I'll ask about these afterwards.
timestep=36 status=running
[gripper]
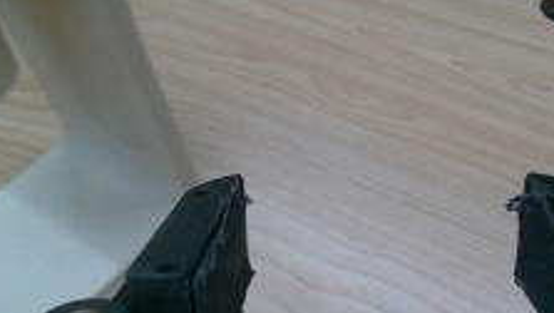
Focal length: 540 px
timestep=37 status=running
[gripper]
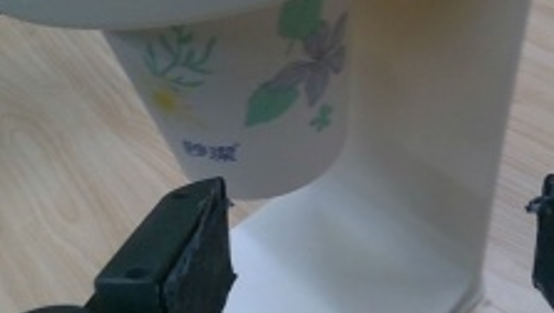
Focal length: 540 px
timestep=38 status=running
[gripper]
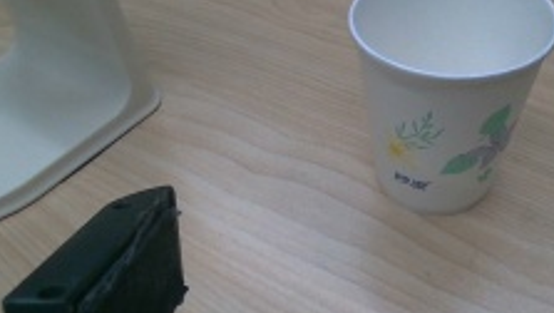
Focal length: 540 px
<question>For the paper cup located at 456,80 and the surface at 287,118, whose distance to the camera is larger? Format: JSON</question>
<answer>{"estimate": "surface at 287,118"}</answer>
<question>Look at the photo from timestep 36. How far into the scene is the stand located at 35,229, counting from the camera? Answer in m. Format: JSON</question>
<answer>{"estimate_m": 0.283}</answer>
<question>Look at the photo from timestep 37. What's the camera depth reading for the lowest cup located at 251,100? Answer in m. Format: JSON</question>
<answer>{"estimate_m": 0.124}</answer>
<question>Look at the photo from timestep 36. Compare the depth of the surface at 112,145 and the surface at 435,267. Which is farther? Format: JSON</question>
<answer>{"estimate": "surface at 112,145"}</answer>
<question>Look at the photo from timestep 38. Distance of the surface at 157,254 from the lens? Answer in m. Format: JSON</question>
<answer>{"estimate_m": 0.087}</answer>
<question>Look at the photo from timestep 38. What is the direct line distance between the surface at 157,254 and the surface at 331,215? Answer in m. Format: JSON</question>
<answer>{"estimate_m": 0.147}</answer>
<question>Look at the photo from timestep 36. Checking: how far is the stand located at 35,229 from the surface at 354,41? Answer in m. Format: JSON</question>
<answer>{"estimate_m": 0.231}</answer>
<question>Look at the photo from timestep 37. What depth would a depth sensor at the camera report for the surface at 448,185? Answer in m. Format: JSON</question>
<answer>{"estimate_m": 0.181}</answer>
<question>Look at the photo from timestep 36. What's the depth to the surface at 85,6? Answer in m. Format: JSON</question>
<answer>{"estimate_m": 0.208}</answer>
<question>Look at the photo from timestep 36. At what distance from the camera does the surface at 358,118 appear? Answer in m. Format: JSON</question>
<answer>{"estimate_m": 0.323}</answer>
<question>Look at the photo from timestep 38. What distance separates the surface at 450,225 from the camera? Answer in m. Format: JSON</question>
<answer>{"estimate_m": 0.218}</answer>
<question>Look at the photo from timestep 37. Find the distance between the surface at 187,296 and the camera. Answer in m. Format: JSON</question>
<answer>{"estimate_m": 0.076}</answer>
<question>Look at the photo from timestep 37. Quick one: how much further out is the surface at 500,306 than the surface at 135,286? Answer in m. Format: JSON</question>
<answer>{"estimate_m": 0.147}</answer>
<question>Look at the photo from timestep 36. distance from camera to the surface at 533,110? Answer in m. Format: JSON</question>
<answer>{"estimate_m": 0.306}</answer>
